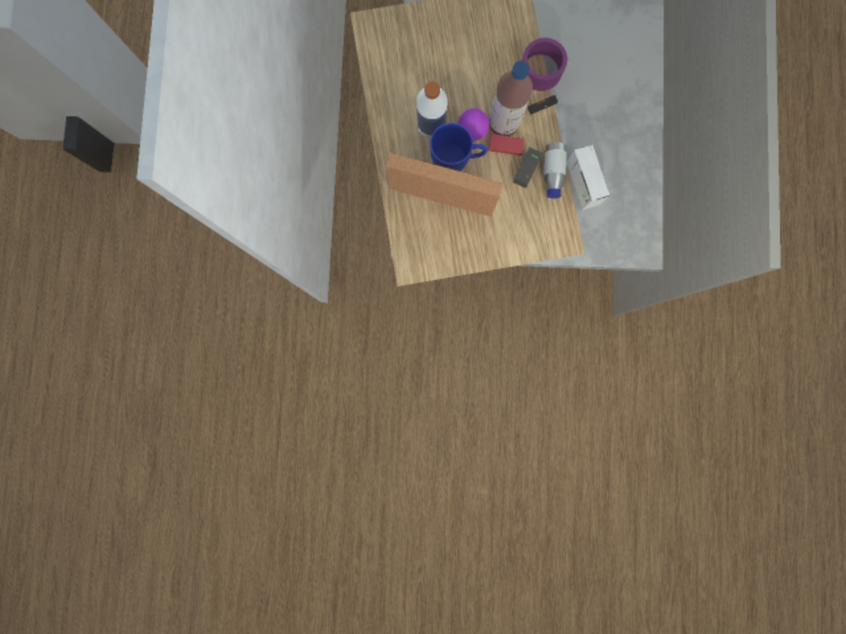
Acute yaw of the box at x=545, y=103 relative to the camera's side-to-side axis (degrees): 24°
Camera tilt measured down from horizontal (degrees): 84°
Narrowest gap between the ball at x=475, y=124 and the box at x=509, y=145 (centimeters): 1.3 centimeters
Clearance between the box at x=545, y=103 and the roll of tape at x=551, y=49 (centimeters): 2.0 centimeters
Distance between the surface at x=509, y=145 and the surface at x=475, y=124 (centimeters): 9.6 centimeters
